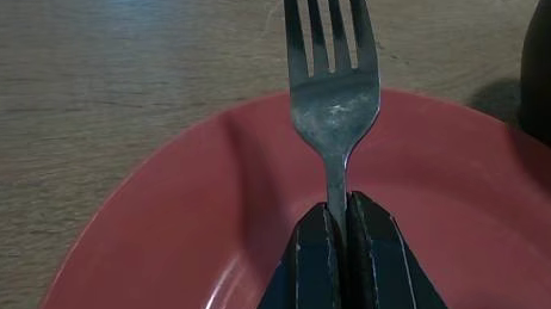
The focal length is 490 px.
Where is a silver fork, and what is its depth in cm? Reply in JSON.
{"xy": [333, 103], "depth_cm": 12.1}
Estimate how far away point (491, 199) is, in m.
0.171
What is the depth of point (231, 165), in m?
0.152
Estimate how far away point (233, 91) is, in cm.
19.3
